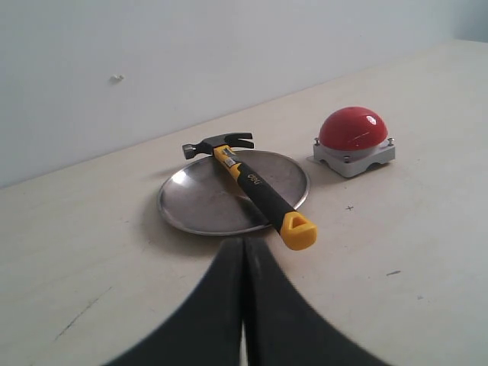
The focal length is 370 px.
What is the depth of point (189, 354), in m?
0.060
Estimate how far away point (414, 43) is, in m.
0.963
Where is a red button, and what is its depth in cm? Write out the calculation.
Location: (351, 129)
Endpoints: (321, 128), (386, 128)
Span in the image = 386 - 321 = 65 px
Physical span ≈ 8.6 cm
Distance = focal length × physical span / span in the image = 370 × 8.6 / 65 = 49.0 cm
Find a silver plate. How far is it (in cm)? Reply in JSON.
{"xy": [200, 200], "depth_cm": 51.1}
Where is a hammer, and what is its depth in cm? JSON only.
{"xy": [295, 229], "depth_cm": 36.1}
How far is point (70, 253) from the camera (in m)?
0.458
